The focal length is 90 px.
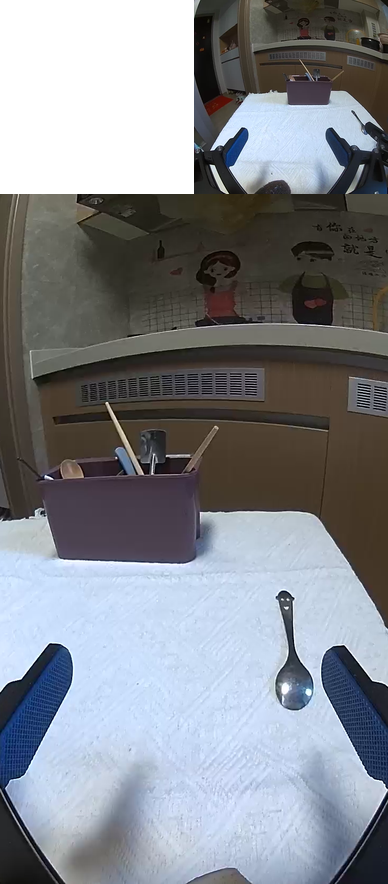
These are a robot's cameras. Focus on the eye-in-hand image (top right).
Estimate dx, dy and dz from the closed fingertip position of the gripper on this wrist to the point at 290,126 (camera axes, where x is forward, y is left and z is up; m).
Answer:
(0.147, -0.006, -0.051)

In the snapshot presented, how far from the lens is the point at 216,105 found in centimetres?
140.5

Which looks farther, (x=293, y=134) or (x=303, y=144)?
(x=293, y=134)

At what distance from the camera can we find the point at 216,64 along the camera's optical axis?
1.514m

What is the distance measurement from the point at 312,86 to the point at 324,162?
10.43 inches

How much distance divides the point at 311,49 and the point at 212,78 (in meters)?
2.208

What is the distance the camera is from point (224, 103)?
149.4cm

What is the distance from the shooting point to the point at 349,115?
30.3 centimetres

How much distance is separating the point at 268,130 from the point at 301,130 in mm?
99

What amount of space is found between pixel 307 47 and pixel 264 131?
30.37 inches

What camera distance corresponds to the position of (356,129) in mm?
237

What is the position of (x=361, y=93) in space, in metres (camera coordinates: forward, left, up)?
(0.695, -0.685, 0.045)

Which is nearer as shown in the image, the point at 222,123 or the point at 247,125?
the point at 247,125

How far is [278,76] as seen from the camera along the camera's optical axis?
99.6 centimetres

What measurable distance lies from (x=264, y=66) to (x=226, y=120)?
2.987 ft

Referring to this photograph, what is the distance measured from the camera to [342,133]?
233 mm

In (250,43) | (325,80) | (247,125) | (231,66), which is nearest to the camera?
(247,125)

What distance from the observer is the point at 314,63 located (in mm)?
783

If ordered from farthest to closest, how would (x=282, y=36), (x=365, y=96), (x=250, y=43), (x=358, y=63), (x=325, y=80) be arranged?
(x=282, y=36) → (x=250, y=43) → (x=365, y=96) → (x=358, y=63) → (x=325, y=80)

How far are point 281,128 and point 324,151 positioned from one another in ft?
0.472

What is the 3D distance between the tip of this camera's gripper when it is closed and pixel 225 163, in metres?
0.096

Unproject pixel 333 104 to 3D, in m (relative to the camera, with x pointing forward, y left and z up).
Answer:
(0.381, -0.194, -0.033)

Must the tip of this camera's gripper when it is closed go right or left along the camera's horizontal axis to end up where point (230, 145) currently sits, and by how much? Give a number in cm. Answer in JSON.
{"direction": "left", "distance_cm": 5.0}

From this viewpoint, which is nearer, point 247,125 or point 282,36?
point 247,125

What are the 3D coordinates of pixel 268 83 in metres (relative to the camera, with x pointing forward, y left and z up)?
(1.096, 0.273, 0.165)

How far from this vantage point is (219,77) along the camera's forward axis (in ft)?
5.552

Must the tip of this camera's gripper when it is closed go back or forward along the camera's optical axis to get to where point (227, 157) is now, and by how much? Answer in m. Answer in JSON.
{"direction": "back", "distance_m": 0.078}
